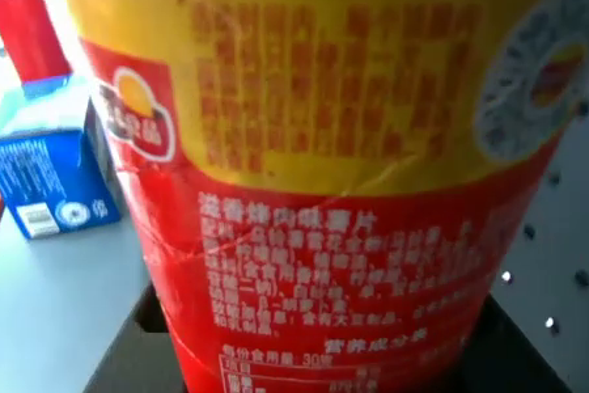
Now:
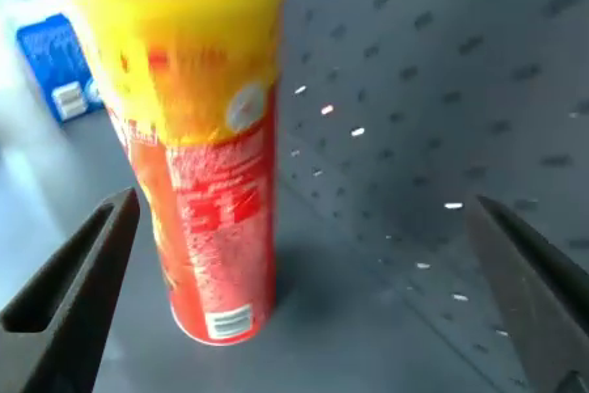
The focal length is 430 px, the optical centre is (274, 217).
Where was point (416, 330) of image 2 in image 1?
out of view
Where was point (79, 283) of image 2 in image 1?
on the gripper
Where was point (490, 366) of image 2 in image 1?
out of view
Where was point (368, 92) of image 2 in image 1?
out of view
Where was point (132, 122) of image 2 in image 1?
moved
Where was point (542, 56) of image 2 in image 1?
out of view
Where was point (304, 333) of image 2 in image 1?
out of view
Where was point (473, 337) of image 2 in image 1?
out of view
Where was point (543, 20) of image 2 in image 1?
out of view
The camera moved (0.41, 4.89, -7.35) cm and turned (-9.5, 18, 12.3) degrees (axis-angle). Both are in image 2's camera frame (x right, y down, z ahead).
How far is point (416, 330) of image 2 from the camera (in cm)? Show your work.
Match in image 1: out of view, so can't triangulate
Depth ≈ 29.1 cm
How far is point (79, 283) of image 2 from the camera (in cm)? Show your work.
Match in image 1: it moves with the camera, so can't triangulate
Depth ≈ 8.6 cm
